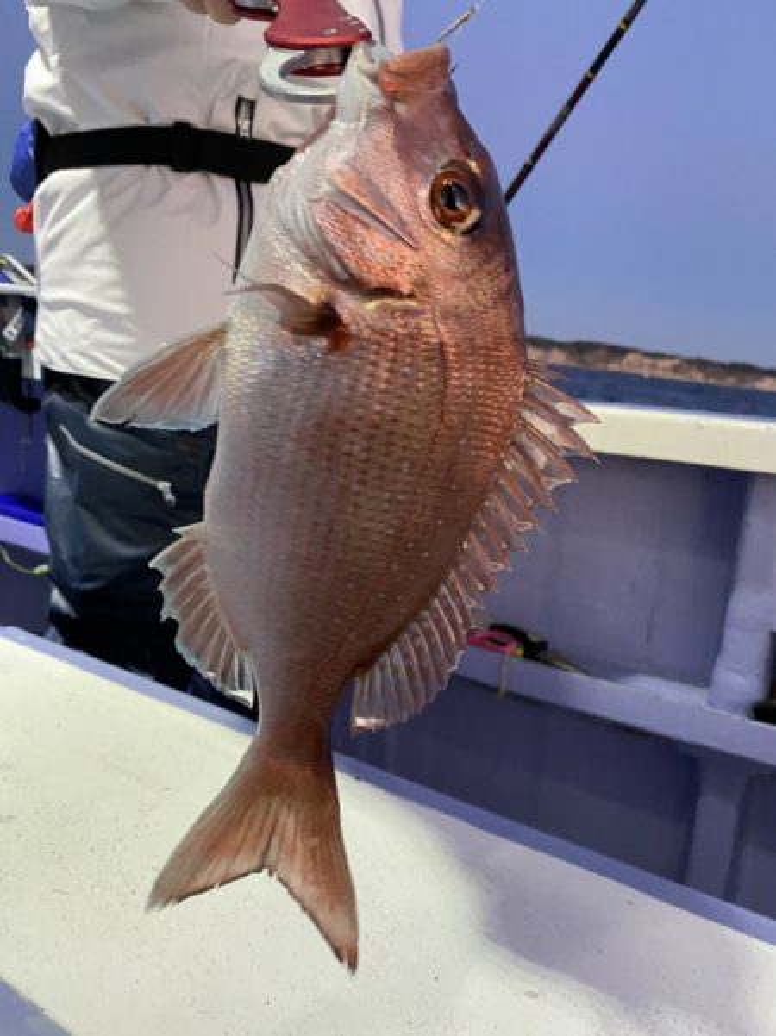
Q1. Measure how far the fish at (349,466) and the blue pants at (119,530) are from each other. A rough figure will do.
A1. 23 inches

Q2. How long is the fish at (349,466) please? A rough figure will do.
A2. 19 inches

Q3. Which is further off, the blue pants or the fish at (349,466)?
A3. The blue pants

